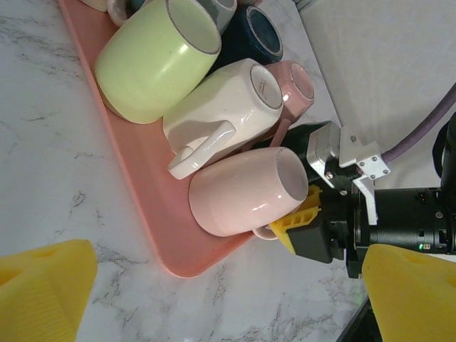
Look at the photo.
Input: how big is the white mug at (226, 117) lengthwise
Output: about 0.123 m
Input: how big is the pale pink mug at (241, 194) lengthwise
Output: about 0.119 m
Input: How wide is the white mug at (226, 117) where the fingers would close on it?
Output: about 0.066 m
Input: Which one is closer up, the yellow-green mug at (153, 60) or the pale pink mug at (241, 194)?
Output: the yellow-green mug
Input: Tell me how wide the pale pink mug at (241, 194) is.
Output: about 0.076 m
